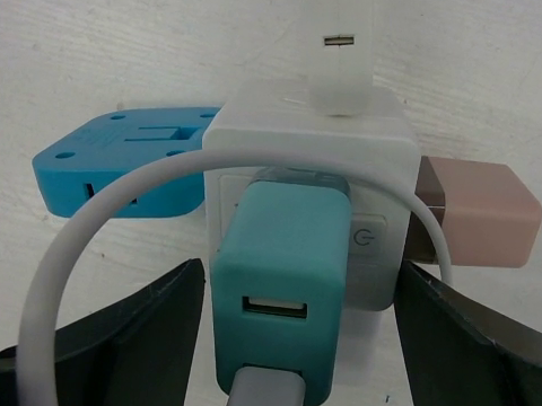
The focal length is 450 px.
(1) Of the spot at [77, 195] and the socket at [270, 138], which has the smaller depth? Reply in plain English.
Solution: Comparing the spot at [77, 195] and the socket at [270, 138], the smaller distance from the camera belongs to the socket at [270, 138].
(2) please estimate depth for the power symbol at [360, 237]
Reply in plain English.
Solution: The power symbol at [360, 237] is at a depth of 12.9 cm.
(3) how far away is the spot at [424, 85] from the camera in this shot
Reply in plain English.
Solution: Measured from the camera, the spot at [424, 85] is 18.9 cm away.
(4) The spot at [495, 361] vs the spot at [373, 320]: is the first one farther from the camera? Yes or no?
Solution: no
